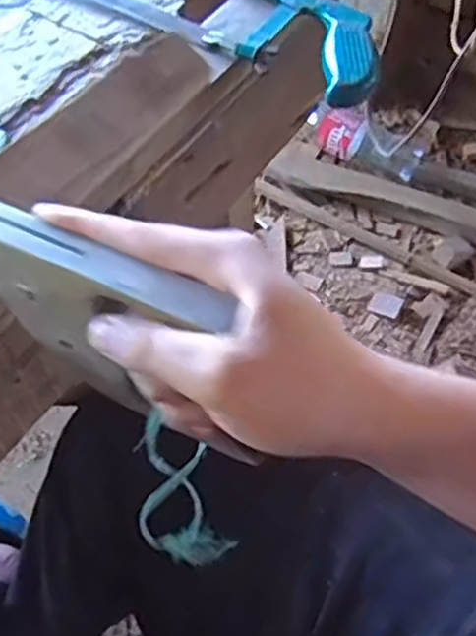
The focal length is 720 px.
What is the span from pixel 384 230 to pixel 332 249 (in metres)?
0.122

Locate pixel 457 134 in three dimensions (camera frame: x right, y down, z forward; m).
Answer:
(0.478, -0.400, 1.579)

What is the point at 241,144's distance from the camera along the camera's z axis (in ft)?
2.357

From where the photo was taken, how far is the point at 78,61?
1.789 ft

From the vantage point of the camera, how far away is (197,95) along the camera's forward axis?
0.516 meters

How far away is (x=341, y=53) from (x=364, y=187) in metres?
0.900

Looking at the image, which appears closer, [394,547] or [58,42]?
[394,547]

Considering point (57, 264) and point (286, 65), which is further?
point (286, 65)

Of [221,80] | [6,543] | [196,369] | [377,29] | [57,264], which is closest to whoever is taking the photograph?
[196,369]

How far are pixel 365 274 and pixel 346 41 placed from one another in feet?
2.692

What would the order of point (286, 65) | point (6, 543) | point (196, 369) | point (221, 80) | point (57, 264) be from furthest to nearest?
1. point (6, 543)
2. point (286, 65)
3. point (221, 80)
4. point (57, 264)
5. point (196, 369)

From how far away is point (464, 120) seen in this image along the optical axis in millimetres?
1585

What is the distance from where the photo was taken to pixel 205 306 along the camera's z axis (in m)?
0.280

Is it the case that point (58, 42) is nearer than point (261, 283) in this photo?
No

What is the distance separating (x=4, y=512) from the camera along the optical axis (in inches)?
34.16

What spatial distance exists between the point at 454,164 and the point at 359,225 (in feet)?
0.968

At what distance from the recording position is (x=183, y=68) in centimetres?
50.5

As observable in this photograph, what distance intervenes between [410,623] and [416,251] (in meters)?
1.036

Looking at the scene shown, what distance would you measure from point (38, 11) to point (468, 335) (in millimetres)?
938

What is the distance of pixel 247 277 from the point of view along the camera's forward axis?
279 millimetres

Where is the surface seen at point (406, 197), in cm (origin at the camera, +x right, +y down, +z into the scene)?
(32.4, -23.2, 139.7)

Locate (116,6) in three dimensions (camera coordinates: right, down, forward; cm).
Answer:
(-9.8, -25.1, 57.9)

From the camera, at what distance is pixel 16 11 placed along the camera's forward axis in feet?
1.924
